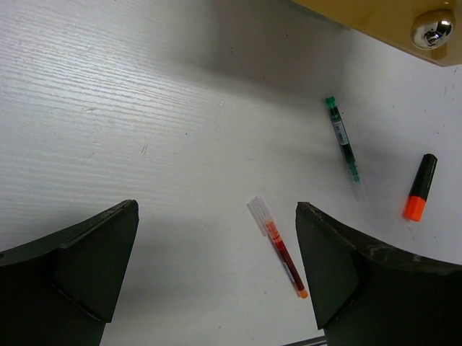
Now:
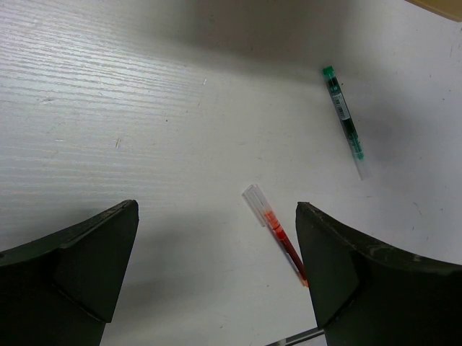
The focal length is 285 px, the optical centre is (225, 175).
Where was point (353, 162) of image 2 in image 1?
[350, 184]
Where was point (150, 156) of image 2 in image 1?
[170, 163]
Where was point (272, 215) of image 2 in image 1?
[273, 226]
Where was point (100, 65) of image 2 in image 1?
[136, 83]
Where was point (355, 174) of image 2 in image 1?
[351, 195]
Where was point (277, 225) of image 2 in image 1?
[277, 236]
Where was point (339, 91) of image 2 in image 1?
[339, 119]
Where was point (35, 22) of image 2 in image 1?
[88, 47]
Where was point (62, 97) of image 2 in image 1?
[102, 108]
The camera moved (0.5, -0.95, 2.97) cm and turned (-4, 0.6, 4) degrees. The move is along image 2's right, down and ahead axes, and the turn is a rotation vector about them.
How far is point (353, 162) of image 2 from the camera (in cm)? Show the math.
Same point in image 1: (350, 184)
Lens distortion: small
With the camera's turn undone = (350, 184) rotated by (4, -0.6, -4) degrees = (346, 156)
Disparity in x = 346 − 353 = -7 px, too small to triangulate
Estimated depth ≈ 32.8 cm
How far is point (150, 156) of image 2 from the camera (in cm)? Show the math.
Same point in image 1: (170, 163)
Lens distortion: small
With the camera's turn undone = (170, 163) rotated by (4, -0.6, -4) degrees = (165, 147)
Disparity in x = 165 − 150 = 15 px
Pixels from centre = 165 − 225 = -60 px
Depth = (focal length × move right − pixels from centre × move ahead) / disparity = (285 × 0.5 − (-60) × 2.97) / 15 = (142.5 − (-178.2)) / 15 = 320.7 / 15 = 21.4 cm
